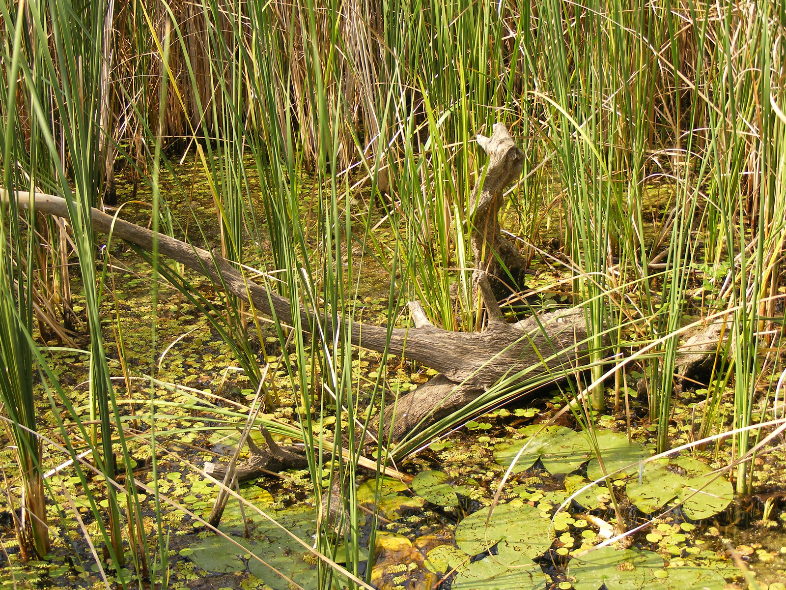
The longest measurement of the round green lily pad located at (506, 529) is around 0.20 m.
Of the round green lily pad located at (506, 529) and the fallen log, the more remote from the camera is the fallen log.
